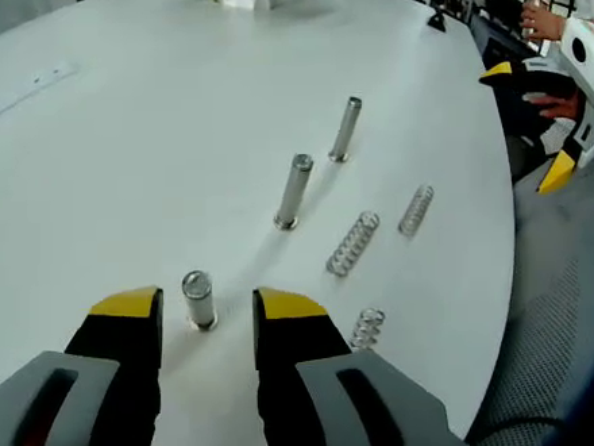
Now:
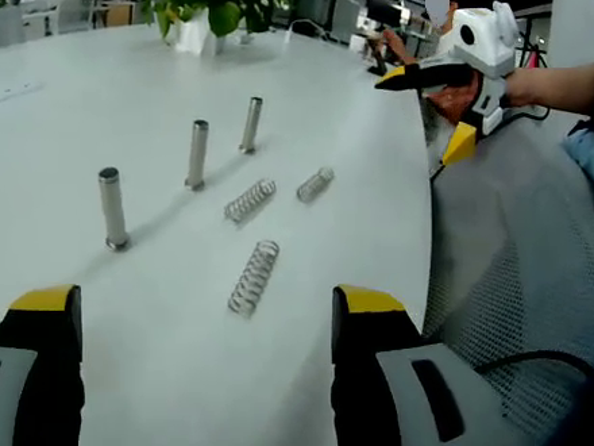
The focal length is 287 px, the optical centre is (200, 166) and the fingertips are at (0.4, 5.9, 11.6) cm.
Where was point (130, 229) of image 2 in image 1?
[215, 297]
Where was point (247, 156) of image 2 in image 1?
[338, 165]
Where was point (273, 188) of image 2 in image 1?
[376, 224]
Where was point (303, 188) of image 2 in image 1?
[406, 221]
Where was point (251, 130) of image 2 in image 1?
[346, 136]
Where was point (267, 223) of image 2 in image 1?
[370, 272]
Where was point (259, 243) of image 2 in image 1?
[365, 311]
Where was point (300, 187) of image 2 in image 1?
[403, 218]
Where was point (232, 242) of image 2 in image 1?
[335, 307]
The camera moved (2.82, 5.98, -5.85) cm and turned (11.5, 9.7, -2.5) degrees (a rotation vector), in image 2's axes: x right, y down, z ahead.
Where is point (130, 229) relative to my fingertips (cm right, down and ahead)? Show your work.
Match in image 1: (215, 297)
Lens distortion: small
With the camera's turn undone = (215, 297) rotated by (-11.5, -9.7, 2.5) degrees = (157, 376)
Disparity in y = 376 - 229 = 147 px
Pixels from centre = 376 - 166 = 210 px
Depth = (focal length * move down - pixels from centre * move ahead) / disparity = (287 * 5.98 - 210 * (-5.85)) / 147 = (1716.26 - (-1228.5)) / 147 = 2944.76 / 147 = 20.0 cm
Right of the camera: about -5.1 cm
Down from the camera: about 4.6 cm
From the fingertips = (right, down, depth) - fingertips = (-5.1, 4.6, 20.0) - (0.4, 5.9, 11.6) = (-5.5, -1.3, 8.4) cm
Would closing now pinch that exact spot? no
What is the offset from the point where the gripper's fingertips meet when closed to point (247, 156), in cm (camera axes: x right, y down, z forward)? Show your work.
Match in image 1: (338, 165)
Lens distortion: small
With the camera's turn undone = (338, 165) rotated by (-11.5, -9.7, 2.5) degrees = (283, 226)
Disparity in y = 226 - 156 = 70 px
Pixels from centre = 226 - 166 = 60 px
Depth = (focal length * move down - pixels from centre * move ahead) / disparity = (287 * 5.98 - 60 * (-5.85)) / 70 = (1716.26 - (-351)) / 70 = 2067.26 / 70 = 29.5 cm
Right of the camera = (x - centre x) * depth / focal length = (247 - 200) * 29.5 / 287 = 4.8 cm
Down from the camera = (y - centre y) * depth / focal length = (156 - 166) * 29.5 / 287 = -1.0 cm
From the fingertips = (right, down, depth) - fingertips = (4.8, -1.0, 29.5) - (0.4, 5.9, 11.6) = (4.4, -6.9, 17.9) cm
Would closing now pinch that exact spot? no
